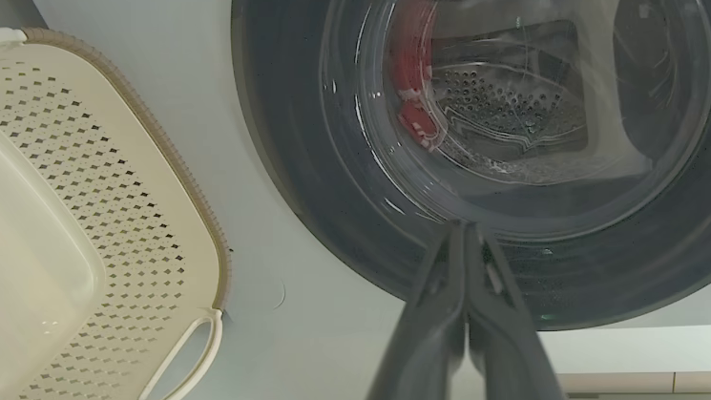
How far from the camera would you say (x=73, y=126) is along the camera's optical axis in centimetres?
38.0

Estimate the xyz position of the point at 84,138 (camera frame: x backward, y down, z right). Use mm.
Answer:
(-388, -46, -197)

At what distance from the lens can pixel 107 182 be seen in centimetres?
40.9

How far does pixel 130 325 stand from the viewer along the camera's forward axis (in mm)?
429

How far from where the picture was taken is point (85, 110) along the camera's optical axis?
0.37m

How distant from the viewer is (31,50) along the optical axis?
33.2cm

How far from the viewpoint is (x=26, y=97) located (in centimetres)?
35.9

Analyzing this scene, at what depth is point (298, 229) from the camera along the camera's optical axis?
44.4 cm

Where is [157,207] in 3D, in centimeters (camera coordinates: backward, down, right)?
(-41.9, 0.6, -15.7)

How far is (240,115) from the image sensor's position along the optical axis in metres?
0.39

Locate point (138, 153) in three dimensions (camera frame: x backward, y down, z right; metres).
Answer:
(-0.396, -0.036, -0.163)

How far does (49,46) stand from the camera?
0.33 metres
